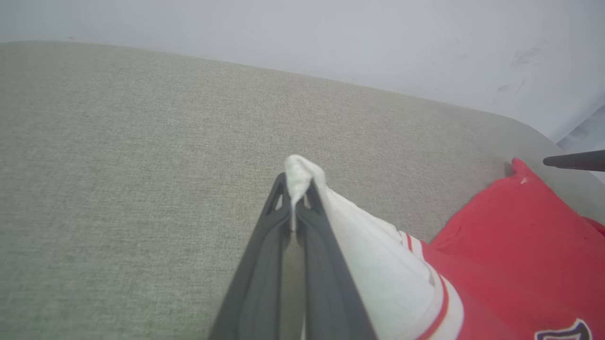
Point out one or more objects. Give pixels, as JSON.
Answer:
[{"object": "white sleeve", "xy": [303, 176]}]

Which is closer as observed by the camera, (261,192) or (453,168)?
(261,192)

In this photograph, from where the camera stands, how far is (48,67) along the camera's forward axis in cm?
25.7

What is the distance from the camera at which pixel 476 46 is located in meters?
0.584

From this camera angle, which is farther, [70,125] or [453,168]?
[453,168]

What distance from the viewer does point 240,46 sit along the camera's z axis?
0.517m

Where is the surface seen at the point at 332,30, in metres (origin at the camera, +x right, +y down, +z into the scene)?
(0.070, -0.295, 0.518)

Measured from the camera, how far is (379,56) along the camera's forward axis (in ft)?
1.883

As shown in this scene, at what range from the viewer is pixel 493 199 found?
0.253m

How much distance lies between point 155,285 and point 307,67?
54.1 cm

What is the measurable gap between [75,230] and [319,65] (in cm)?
54.5

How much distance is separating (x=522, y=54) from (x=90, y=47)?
3.154 feet

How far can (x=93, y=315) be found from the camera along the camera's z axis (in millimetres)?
116

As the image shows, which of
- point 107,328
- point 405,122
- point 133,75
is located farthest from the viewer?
point 405,122

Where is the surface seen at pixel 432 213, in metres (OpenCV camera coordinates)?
(0.127, 0.050, 0.223)

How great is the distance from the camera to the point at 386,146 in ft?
0.927

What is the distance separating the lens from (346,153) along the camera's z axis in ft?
0.834

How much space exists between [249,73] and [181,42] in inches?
10.46
